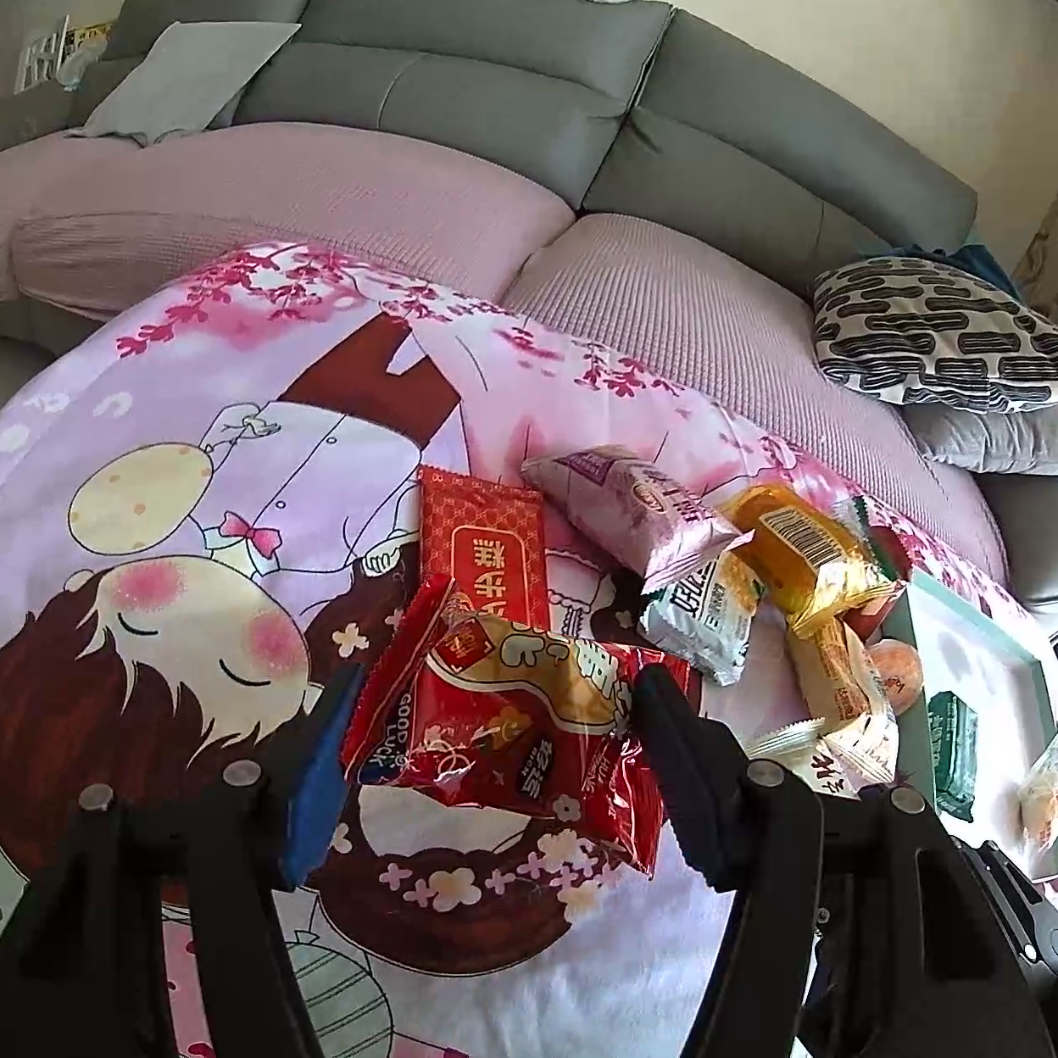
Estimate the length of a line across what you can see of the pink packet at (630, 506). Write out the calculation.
True span ≈ 4.3 cm
Edges: (597, 542), (663, 473)
Span in the image = √((663 - 597)² + (542 - 473)²) = 95 px
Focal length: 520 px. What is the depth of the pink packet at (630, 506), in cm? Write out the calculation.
Distance = focal length · true span / span in the image = 520 · 4.3 / 95 = 23.5 cm
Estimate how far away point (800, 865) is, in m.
0.052
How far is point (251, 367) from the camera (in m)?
0.246
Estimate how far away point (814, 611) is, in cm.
21.2
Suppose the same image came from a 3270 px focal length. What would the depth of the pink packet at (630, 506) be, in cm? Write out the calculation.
Distance = focal length · true span / span in the image = 3270 · 4.3 / 95 = 148.0 cm
